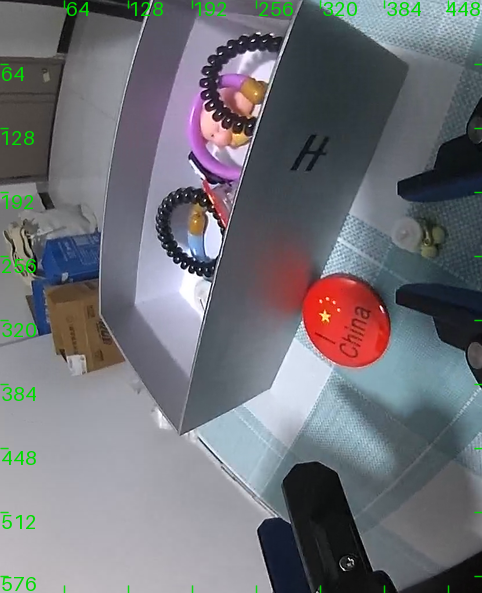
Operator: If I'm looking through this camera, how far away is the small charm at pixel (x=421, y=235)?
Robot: 108mm.
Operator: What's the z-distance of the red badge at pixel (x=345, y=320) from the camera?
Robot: 144mm.
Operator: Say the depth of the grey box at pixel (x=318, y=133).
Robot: 96mm.
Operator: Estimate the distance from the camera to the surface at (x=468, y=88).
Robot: 87mm.
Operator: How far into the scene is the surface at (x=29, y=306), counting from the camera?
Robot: 1354mm.
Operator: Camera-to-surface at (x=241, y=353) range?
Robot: 152mm.
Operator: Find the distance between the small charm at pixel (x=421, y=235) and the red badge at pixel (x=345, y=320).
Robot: 50mm.
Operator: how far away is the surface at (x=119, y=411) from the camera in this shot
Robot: 1104mm.
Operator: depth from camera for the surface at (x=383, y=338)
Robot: 135mm.
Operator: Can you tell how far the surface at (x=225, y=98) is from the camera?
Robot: 155mm.
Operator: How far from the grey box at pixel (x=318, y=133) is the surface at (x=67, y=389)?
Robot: 1245mm.
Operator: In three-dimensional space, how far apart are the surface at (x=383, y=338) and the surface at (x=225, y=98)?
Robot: 133mm.
